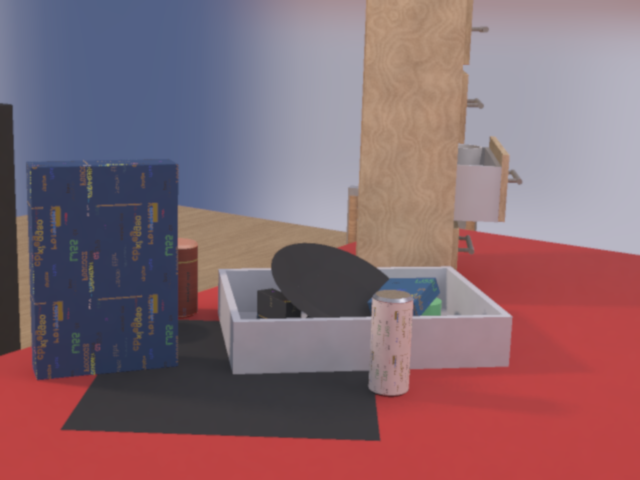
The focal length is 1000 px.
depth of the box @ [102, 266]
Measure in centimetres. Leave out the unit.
133
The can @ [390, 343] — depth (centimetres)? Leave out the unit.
129
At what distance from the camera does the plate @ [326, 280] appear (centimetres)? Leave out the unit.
155
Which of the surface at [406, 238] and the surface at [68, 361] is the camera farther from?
surface at [406, 238]
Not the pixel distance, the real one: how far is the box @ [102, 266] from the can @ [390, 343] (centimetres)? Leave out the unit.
40
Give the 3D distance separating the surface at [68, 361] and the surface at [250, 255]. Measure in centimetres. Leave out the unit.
461
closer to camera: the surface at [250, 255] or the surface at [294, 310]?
surface at [294, 310]
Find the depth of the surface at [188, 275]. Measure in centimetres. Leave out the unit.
161
